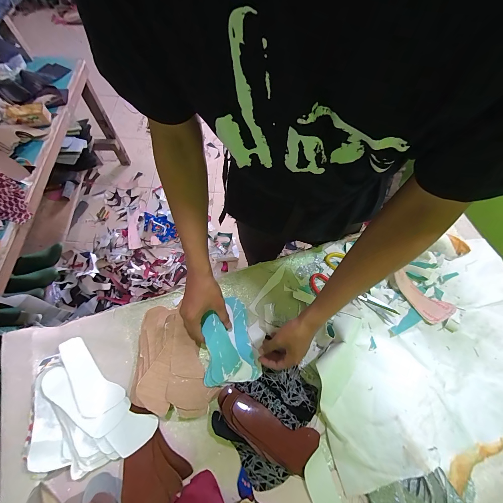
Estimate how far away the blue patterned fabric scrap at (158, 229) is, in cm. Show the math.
Opposite edges: (143, 215), (177, 238)
Real size ≈ 25.5 cm
Apparent size = √((177 − 143)² + (238 − 215)²) = 41 px
Focal length ≈ 240 px
Depth = focal length × real size / apparent size = 240 × 25.5 / 41 = 149.3 cm
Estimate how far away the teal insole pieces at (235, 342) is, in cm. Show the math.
Opposite edges: (230, 296), (230, 384)
Real size ≈ 18.2 cm
Apparent size = 384 − 296 = 88 px
Depth = focal length × real size / apparent size = 240 × 18.2 / 88 = 49.6 cm
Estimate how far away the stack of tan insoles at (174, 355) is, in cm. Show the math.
Opposite edges: (162, 306), (162, 417)
Real size ≈ 22.8 cm
Apparent size = 417 − 306 = 111 px
Depth = focal length × real size / apparent size = 240 × 22.8 / 111 = 49.3 cm
